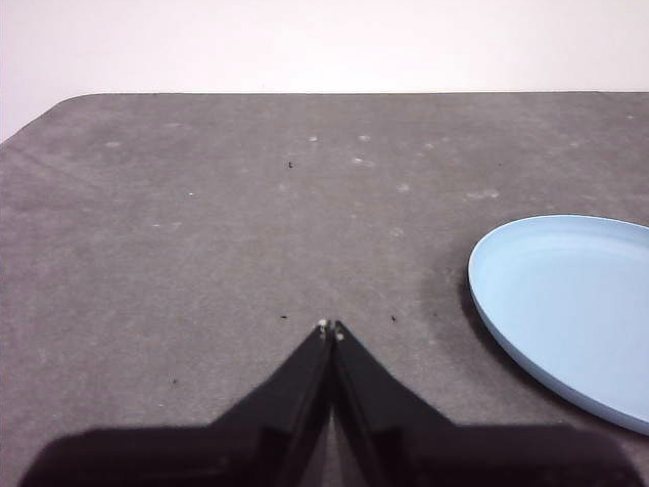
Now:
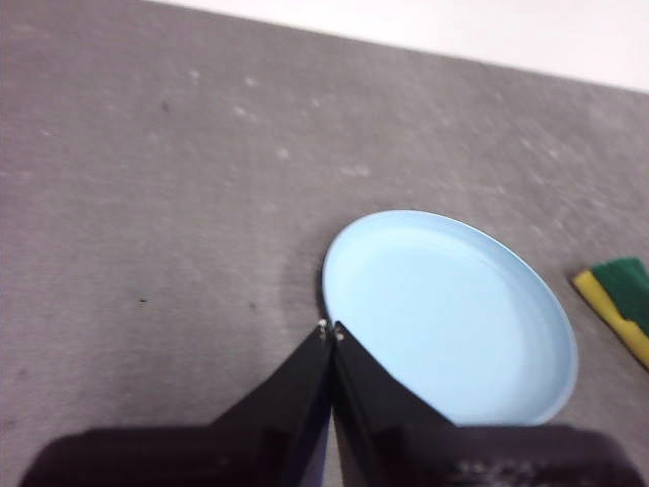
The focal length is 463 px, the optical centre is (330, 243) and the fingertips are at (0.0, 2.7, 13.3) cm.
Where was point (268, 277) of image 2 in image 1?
[406, 292]
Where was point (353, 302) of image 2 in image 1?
[507, 310]
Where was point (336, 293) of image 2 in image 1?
[486, 302]
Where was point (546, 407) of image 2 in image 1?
out of view
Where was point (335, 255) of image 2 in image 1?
[478, 263]
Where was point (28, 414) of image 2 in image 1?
[181, 419]
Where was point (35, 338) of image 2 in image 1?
[186, 351]
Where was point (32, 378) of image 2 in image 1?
[184, 386]
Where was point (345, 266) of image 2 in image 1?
[491, 275]
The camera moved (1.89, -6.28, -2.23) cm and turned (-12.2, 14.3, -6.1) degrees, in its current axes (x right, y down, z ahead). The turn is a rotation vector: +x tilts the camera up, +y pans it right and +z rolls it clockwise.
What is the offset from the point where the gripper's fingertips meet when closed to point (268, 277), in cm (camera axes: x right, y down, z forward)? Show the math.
Match in image 1: (406, 292)
Lens distortion: small
Without the rotation = (406, 292) rotated by (12.2, -14.3, 6.1) degrees = (289, 194)
Shift in y = 194 - 277 = -83 px
Pixels from centre = 194 - 243 = -49 px
Depth = (focal length · move down - pixels from centre · move ahead) / shift = (463 · (-6.28) - (-49) · (-2.23)) / (-83) = (-2907.64 - 109.27) / (-83) = -3016.91 / (-83) = 36.3 cm
Right of the camera = (x - centre x) · depth / focal length = (268 - 330) · 36.3 / 463 = -4.9 cm
Down from the camera = (y - centre y) · depth / focal length = (277 - 243) · 36.3 / 463 = 2.7 cm
Offset = (right, down, depth) - fingertips = (-4.9, 2.7, 36.3) - (0.0, 2.7, 13.3) = (-4.9, 0.0, 23.0) cm
Would the fingertips close on that exact spot? no
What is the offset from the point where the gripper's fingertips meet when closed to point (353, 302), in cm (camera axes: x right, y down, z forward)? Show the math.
Match in image 1: (507, 310)
Lens distortion: small
Without the rotation = (507, 310) rotated by (12.2, -14.3, 6.1) degrees = (380, 221)
Shift in y = 221 - 302 = -81 px
Pixels from centre = 221 - 243 = -22 px
Depth = (focal length · move down - pixels from centre · move ahead) / shift = (463 · (-6.28) - (-22) · (-2.23)) / (-81) = (-2907.64 - 49.06) / (-81) = -2956.7 / (-81) = 36.5 cm
Right of the camera = (x - centre x) · depth / focal length = (353 - 330) · 36.5 / 463 = 1.8 cm
Down from the camera = (y - centre y) · depth / focal length = (302 - 243) · 36.5 / 463 = 4.7 cm
Offset = (right, down, depth) - fingertips = (1.8, 4.7, 36.5) - (0.0, 2.7, 13.3) = (1.8, 2.0, 23.2) cm
Would the fingertips close on that exact spot? no
